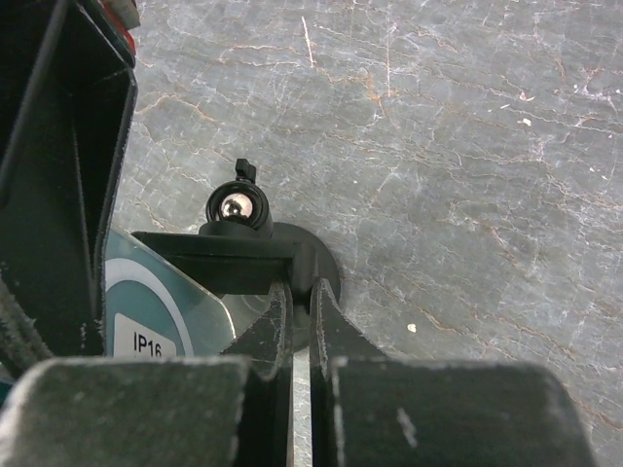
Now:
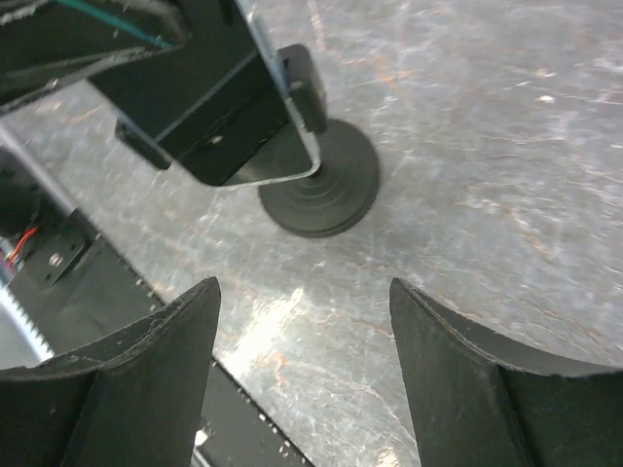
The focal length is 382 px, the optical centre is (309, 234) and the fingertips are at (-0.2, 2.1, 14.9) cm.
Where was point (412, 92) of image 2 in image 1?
[398, 111]
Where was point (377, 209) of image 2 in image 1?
[361, 224]
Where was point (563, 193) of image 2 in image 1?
[540, 212]
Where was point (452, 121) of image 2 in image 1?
[436, 140]
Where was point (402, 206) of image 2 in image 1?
[386, 222]
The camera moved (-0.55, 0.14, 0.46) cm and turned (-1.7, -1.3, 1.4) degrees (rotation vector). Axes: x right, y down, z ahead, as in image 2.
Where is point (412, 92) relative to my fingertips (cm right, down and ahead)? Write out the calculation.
Match in image 1: (398, 111)
Lens distortion: small
With the camera's turn undone = (398, 111) rotated by (1.7, 1.3, -1.4) degrees = (405, 95)
Shift in x = 405 − 412 = -7 px, too small to triangulate
Depth ≈ 34.5 cm
Right of the camera = (x − centre x) × depth / focal length = (412 − 309) × 34.5 / 382 = 9.3 cm
Down from the camera = (y − centre y) × depth / focal length = (92 − 234) × 34.5 / 382 = -12.8 cm
Offset = (right, down, depth) − fingertips = (9.3, -12.8, 34.5) − (-0.2, 2.1, 14.9) = (9.5, -14.9, 19.6) cm
Between the fingers? no
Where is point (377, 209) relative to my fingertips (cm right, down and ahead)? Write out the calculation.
Match in image 1: (361, 224)
Lens distortion: small
With the camera's turn undone = (361, 224) rotated by (1.7, 1.3, -1.4) degrees = (370, 211)
Shift in x = 370 − 377 = -7 px, too small to triangulate
Depth ≈ 32.9 cm
Right of the camera = (x − centre x) × depth / focal length = (377 − 309) × 32.9 / 382 = 5.9 cm
Down from the camera = (y − centre y) × depth / focal length = (209 − 234) × 32.9 / 382 = -2.2 cm
Offset = (right, down, depth) − fingertips = (5.9, -2.2, 32.9) − (-0.2, 2.1, 14.9) = (6.1, -4.3, 18.0) cm
Between the fingers? no
